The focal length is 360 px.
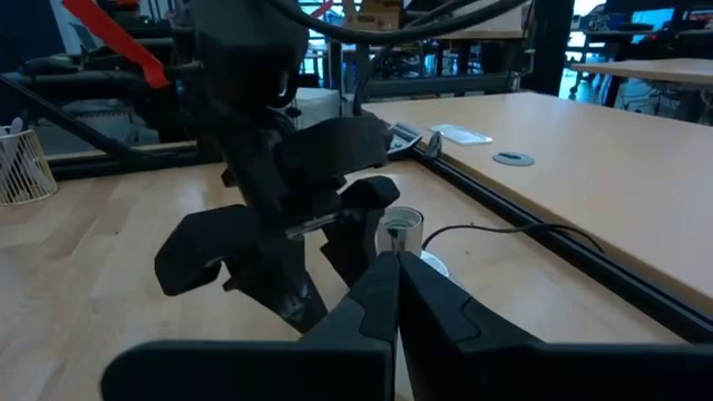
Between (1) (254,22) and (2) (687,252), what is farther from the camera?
(2) (687,252)

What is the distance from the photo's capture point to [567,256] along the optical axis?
0.383 meters

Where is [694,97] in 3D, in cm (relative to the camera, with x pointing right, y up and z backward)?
(117.1, 36.7, -126.6)

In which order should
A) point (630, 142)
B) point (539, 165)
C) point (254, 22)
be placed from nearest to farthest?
point (254, 22) → point (539, 165) → point (630, 142)

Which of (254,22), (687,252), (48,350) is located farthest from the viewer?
(687,252)

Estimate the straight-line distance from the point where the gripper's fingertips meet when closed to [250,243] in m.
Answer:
0.113

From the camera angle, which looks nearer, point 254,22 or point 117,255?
point 254,22

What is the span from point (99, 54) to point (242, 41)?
3.663ft

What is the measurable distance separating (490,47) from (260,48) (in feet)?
8.865

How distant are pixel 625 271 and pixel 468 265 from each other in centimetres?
14.4

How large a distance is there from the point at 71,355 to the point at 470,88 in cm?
254.0

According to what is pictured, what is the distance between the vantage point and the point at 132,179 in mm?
615

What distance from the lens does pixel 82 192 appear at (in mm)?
569

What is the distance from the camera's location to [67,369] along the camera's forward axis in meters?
0.268

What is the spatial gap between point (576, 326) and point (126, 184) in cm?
65.2

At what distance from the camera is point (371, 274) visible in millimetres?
87

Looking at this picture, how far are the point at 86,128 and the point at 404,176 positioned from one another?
537 mm

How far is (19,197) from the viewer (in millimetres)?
540

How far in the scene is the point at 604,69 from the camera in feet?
4.757

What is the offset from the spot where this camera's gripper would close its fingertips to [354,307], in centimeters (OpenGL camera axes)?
(-1.2, -0.2, 4.0)

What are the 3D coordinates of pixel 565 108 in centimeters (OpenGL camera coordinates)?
(62.1, 28.4, -109.7)

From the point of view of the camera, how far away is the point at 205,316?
1.036 feet

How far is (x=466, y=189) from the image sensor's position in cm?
54.0

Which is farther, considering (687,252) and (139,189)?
(139,189)

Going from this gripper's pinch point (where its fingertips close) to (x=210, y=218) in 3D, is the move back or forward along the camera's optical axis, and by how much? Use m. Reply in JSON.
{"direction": "forward", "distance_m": 0.081}

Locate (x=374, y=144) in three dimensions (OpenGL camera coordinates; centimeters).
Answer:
(0.9, 3.7, -23.6)

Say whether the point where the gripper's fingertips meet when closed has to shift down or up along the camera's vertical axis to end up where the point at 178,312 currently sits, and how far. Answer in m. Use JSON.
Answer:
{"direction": "down", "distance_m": 0.080}
